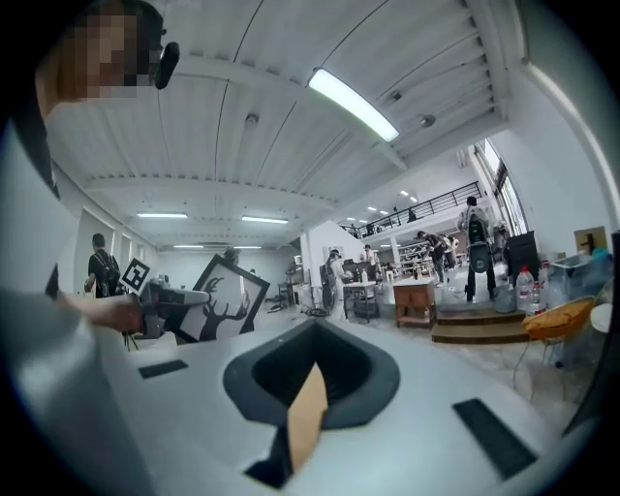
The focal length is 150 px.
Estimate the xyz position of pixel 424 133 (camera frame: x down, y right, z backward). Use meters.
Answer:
(-1.732, 1.695, -1.584)

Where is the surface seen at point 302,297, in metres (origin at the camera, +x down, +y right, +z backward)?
(1.724, -0.403, -4.555)

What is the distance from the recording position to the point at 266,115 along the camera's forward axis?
4.255ft

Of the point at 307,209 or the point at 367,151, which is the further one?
the point at 307,209

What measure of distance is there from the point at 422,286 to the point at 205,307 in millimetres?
2482

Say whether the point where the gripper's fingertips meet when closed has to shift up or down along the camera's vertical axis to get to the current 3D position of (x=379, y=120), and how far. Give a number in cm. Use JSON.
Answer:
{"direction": "up", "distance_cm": 135.3}

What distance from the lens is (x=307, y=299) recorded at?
4593 mm

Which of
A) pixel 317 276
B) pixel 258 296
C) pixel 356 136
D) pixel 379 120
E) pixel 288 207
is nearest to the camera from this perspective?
pixel 258 296

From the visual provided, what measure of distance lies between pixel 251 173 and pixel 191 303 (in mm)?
2568

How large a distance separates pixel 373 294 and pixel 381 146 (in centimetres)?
277.4

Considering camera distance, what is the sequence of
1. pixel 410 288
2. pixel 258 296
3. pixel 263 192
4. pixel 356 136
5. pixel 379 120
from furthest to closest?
pixel 263 192, pixel 410 288, pixel 356 136, pixel 379 120, pixel 258 296

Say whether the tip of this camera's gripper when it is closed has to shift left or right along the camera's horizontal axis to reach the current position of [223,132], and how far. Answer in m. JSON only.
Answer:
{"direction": "left", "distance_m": 1.132}

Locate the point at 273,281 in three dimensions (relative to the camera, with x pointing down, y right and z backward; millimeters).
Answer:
(1358, -1545, -5207)

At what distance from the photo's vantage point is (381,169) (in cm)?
251.0

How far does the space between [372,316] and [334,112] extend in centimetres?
359.7

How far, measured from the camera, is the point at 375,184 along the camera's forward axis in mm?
2763

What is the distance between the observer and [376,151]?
205.4cm

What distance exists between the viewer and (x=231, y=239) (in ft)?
16.042

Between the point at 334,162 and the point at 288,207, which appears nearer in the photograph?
the point at 334,162

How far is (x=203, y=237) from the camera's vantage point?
456.4cm

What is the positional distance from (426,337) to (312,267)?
11.961 feet

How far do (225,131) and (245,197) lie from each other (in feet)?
5.307

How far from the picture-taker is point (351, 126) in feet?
5.167

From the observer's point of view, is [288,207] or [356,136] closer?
[356,136]

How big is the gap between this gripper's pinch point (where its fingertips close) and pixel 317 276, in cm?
475.6

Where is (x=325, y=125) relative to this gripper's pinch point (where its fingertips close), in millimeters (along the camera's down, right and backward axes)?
(-1584, 145, -1439)

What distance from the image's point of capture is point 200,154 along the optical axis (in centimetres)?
155.3
